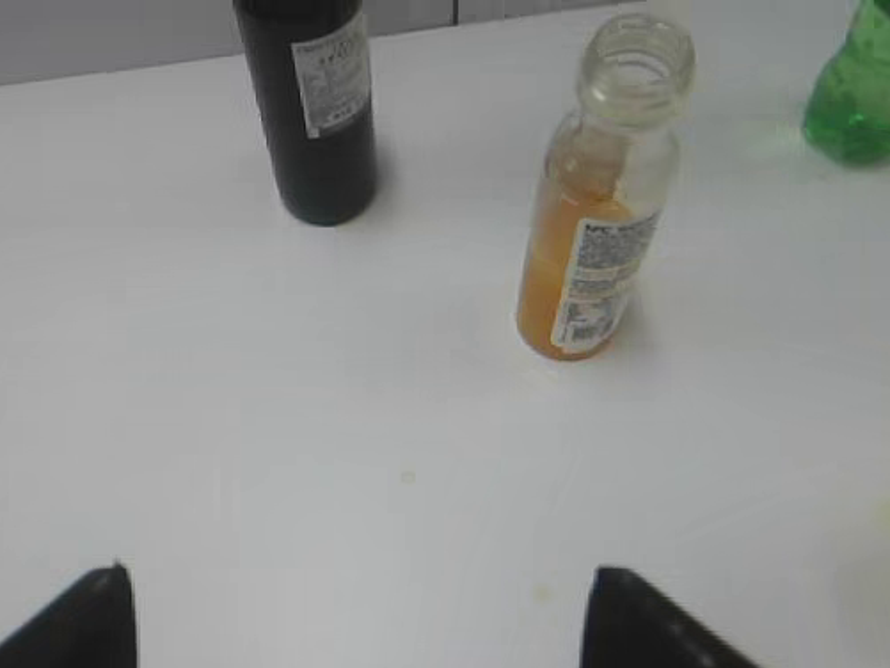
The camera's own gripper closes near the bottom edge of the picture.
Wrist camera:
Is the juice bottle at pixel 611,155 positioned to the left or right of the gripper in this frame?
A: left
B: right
B
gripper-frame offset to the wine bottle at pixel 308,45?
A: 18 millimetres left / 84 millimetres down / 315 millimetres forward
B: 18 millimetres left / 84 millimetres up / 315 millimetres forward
B
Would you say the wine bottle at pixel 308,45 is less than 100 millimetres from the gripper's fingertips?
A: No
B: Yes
A
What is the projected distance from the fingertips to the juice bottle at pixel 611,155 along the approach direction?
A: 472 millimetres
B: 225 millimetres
B
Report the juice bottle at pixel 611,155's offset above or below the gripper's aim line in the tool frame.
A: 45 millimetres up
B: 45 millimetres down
A
